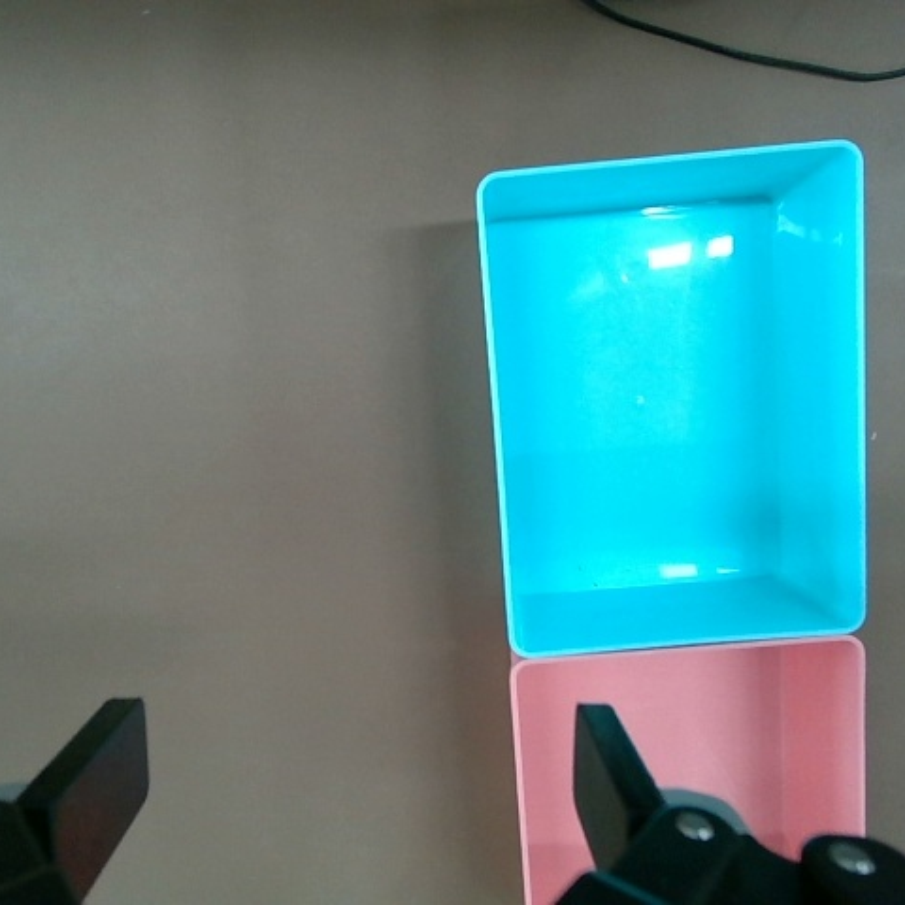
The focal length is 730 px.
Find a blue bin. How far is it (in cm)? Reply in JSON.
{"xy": [677, 296], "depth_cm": 56.3}
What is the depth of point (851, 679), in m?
0.506
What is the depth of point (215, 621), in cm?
60.5
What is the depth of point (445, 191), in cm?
55.7
